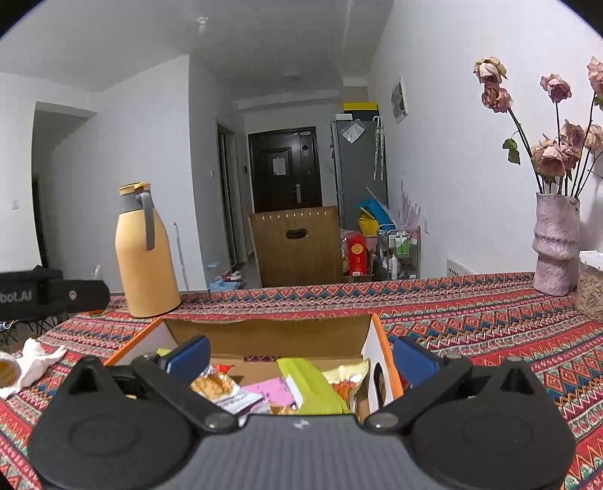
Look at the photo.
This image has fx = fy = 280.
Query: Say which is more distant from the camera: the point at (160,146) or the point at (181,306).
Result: point at (160,146)
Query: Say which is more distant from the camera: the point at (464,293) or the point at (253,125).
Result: point at (253,125)
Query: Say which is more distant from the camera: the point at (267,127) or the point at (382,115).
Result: point at (267,127)
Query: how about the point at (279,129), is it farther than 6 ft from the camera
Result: Yes.
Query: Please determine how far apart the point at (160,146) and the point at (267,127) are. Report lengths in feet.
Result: 8.0
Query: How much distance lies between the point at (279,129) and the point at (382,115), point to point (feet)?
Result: 7.6
